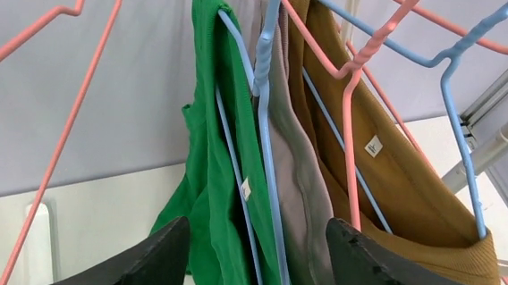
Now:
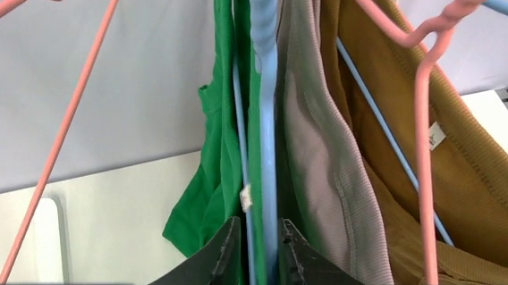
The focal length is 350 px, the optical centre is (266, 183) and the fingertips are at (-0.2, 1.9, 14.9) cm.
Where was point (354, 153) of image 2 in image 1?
[312, 157]
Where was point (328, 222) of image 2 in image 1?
[292, 212]
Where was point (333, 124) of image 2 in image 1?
[296, 135]
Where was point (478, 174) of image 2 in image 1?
[405, 175]
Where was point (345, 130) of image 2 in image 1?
[305, 140]
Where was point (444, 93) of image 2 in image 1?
[378, 113]
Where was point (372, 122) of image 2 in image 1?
[330, 136]
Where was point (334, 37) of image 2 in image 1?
[300, 69]
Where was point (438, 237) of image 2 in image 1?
[380, 226]
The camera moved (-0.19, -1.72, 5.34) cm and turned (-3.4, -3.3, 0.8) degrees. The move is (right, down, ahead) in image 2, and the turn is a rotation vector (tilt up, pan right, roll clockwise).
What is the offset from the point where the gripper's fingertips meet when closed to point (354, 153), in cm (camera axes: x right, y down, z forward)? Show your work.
In image 1: (312, 157)
Lens distortion: small
Without the rotation = (312, 157) rotated by (3.4, 3.3, -0.8) degrees = (333, 135)
Parallax in x = 333 - 354 = -21 px
Pixels from centre = 333 - 266 = 67 px
Depth = (focal length × move right - pixels from centre × move ahead) / parallax = (350 × (-0.19) - 67 × 5.34) / (-21) = (-66.5 - 357.78) / (-21) = -424.28 / (-21) = 20.2 cm
Right of the camera = (x - centre x) × depth / focal length = (354 - 266) × 20.2 / 350 = 5.1 cm
Down from the camera = (y - centre y) × depth / focal length = (153 - 183) × 20.2 / 350 = -1.7 cm
From the fingertips = (right, down, depth) - fingertips = (5.1, -1.7, 20.2) - (-0.2, 1.9, 14.9) = (5.3, -3.6, 5.3) cm
Between the fingers? no
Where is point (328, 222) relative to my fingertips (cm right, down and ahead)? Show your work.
In image 1: (292, 212)
Lens distortion: small
Without the rotation = (292, 212) rotated by (3.4, 3.3, -0.8) degrees = (313, 191)
Parallax in y = 191 - 222 = -31 px
Pixels from centre = 191 - 183 = 8 px
Depth = (focal length × move down - pixels from centre × move ahead) / parallax = (350 × (-1.72) - 8 × 5.34) / (-31) = (-602 - 42.72) / (-31) = -644.72 / (-31) = 20.8 cm
Right of the camera = (x - centre x) × depth / focal length = (328 - 266) × 20.8 / 350 = 3.7 cm
Down from the camera = (y - centre y) × depth / focal length = (222 - 183) × 20.8 / 350 = 2.3 cm
From the fingertips = (right, down, depth) - fingertips = (3.7, 2.3, 20.8) - (-0.2, 1.9, 14.9) = (3.9, 0.4, 5.9) cm
Between the fingers? no
